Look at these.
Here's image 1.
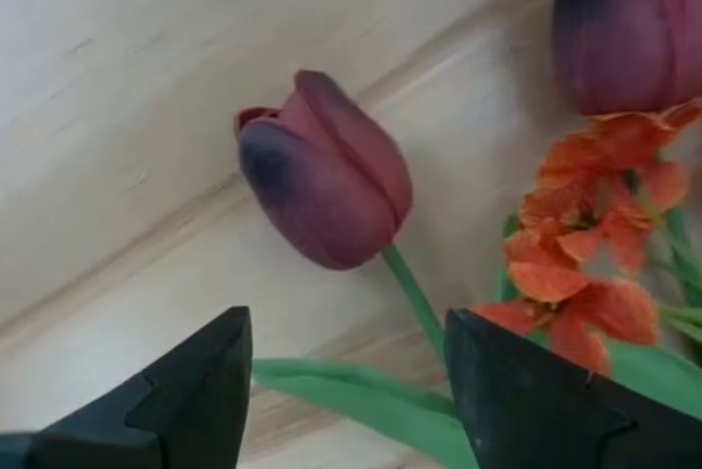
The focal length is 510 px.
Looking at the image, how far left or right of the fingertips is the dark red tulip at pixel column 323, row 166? 6 mm left
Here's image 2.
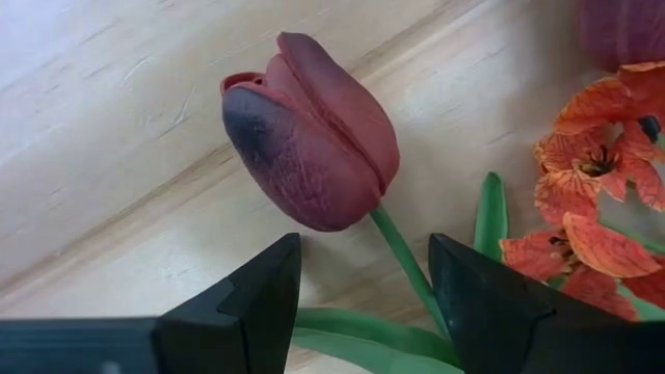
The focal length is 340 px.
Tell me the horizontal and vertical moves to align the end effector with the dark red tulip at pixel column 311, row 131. 15 mm left, 42 mm up
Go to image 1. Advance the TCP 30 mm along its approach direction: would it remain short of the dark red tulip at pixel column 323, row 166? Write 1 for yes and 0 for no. 0
